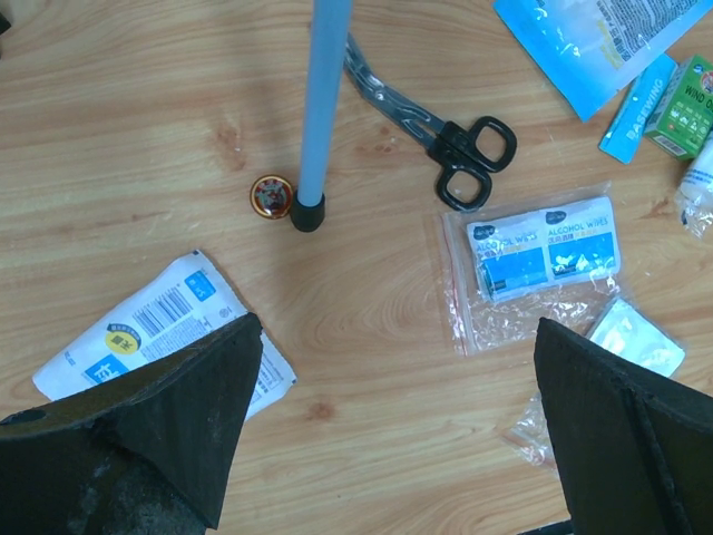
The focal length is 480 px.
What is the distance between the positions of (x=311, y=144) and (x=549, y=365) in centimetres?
14.6

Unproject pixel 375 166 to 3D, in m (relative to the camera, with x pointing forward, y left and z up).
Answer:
(0.296, -0.013, 0.062)

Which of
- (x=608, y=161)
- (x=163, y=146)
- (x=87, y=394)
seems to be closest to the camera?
(x=87, y=394)

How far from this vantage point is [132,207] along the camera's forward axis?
0.941 ft

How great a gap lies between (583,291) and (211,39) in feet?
0.906

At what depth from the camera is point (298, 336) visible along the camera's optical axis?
0.979 ft

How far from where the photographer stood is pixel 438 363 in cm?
30.6

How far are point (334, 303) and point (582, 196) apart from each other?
175 millimetres

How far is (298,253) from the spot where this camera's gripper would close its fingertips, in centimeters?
15.6

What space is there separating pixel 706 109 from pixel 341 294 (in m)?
0.265

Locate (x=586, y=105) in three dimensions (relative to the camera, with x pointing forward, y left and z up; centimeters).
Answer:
(29.5, -14.7, 10.4)

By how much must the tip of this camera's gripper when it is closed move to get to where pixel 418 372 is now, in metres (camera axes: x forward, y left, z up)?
(0.157, -0.028, -0.049)

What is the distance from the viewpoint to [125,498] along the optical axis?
0.079m

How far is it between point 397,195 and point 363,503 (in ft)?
0.647

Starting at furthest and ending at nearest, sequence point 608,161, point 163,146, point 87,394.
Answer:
point 608,161, point 163,146, point 87,394

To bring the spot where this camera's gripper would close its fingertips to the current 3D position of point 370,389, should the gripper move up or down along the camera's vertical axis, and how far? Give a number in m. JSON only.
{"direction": "down", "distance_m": 0.058}

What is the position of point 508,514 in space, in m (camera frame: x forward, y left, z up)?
(0.316, -0.103, -0.168)

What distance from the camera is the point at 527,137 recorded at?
30.2cm

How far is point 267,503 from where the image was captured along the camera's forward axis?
0.993ft

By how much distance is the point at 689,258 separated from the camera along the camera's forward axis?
1.037 feet

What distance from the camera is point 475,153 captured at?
0.969ft

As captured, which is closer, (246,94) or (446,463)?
(246,94)

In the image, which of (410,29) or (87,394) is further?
(410,29)

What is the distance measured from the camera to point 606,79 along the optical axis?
0.296 metres

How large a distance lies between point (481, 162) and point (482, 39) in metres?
0.077

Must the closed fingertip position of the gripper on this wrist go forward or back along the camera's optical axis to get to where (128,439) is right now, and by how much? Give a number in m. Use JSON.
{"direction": "back", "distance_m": 0.069}
